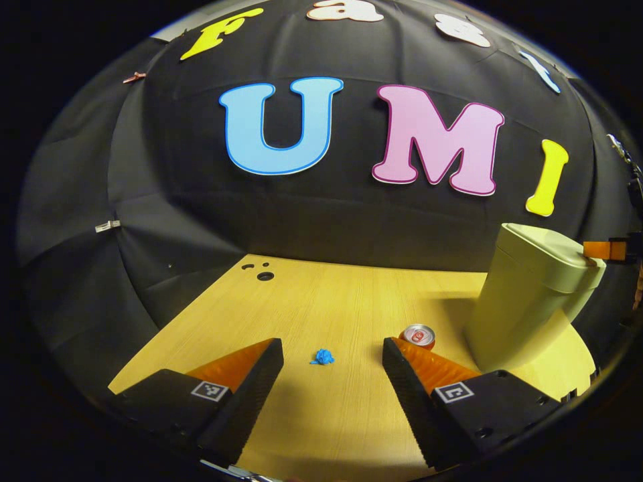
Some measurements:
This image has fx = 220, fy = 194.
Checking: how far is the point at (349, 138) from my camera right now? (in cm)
From the lens, the point at (349, 138) is about 45.3 cm away.
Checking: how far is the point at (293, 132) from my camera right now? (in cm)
From the lens, the point at (293, 132) is about 45.8 cm away.
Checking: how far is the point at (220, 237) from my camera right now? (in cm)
From the lens, the point at (220, 237) is about 65.3 cm away.
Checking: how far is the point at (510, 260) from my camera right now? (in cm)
From the lens, the point at (510, 260) is about 23.2 cm away.
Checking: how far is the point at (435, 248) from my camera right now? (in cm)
From the lens, the point at (435, 248) is about 57.3 cm away.
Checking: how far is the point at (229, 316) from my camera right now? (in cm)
From the lens, the point at (229, 316) is about 42.0 cm away.
